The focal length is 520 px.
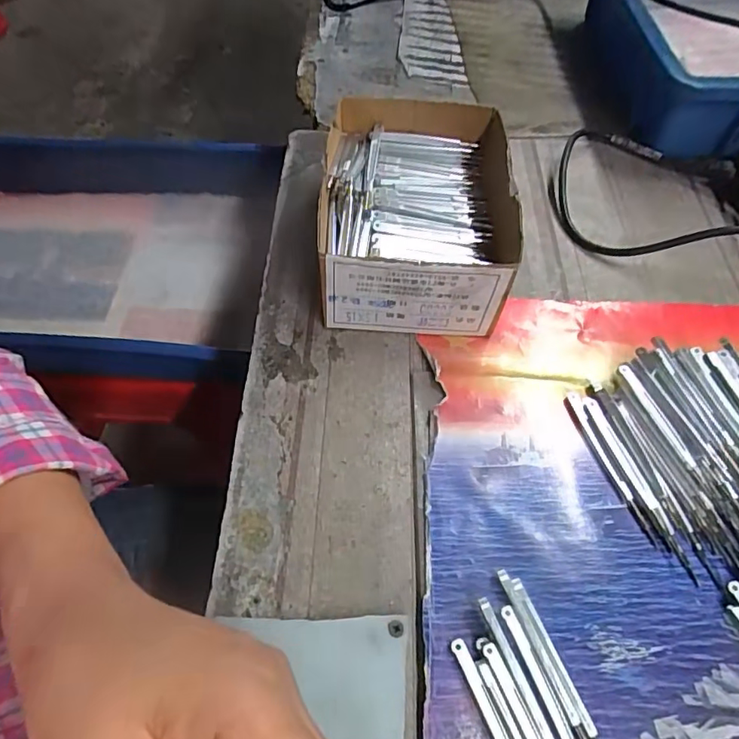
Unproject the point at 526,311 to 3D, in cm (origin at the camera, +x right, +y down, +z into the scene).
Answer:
(10.9, -4.1, 36.1)

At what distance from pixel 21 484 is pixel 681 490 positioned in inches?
13.02

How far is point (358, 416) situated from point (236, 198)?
1.334 feet

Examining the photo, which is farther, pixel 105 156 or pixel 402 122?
pixel 105 156

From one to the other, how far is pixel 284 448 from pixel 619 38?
18.75 inches

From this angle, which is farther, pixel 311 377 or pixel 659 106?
pixel 659 106

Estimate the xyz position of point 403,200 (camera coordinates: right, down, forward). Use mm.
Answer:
(25, -124, 376)

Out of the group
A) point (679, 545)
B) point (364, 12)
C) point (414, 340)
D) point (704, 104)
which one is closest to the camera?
point (679, 545)

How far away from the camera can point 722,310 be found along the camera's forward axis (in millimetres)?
359

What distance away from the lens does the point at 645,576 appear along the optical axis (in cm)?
27.4

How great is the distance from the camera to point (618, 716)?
244 millimetres

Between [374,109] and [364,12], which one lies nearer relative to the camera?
[374,109]

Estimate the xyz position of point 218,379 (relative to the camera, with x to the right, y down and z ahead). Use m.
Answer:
(-0.145, 0.009, 0.506)

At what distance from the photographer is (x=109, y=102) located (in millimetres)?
1493

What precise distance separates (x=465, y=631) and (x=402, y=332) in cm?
17.9

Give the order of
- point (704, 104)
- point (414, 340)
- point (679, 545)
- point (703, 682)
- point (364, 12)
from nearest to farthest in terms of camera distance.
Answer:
1. point (703, 682)
2. point (679, 545)
3. point (414, 340)
4. point (704, 104)
5. point (364, 12)

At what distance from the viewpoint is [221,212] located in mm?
617

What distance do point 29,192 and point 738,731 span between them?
0.807m

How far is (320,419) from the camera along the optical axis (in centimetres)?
31.8

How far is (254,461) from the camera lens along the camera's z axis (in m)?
0.304

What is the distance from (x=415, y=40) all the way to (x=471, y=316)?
1.236ft

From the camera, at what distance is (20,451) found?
0.251 meters

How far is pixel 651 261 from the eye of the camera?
385mm
